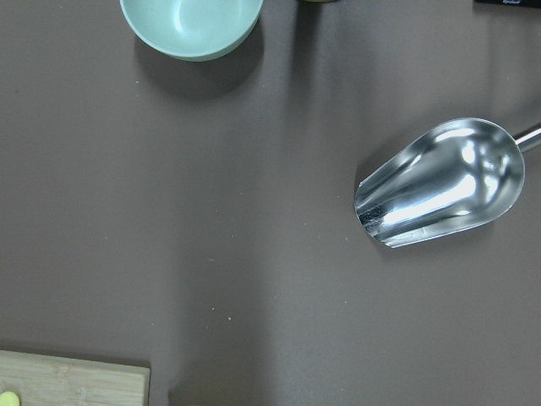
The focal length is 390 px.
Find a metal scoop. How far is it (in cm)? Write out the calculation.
Location: (457, 178)
Opposite edges: (434, 127), (468, 228)
Span in pixels = sqrt((468 - 434)^2 + (228 - 127)^2) = 107 px
Real span: about 9.8 cm
Depth = focal length * real span / span in pixels = 390 * 9.8 / 107 = 35.7 cm
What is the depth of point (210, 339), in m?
0.40
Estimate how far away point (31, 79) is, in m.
0.41
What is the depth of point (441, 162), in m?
0.36
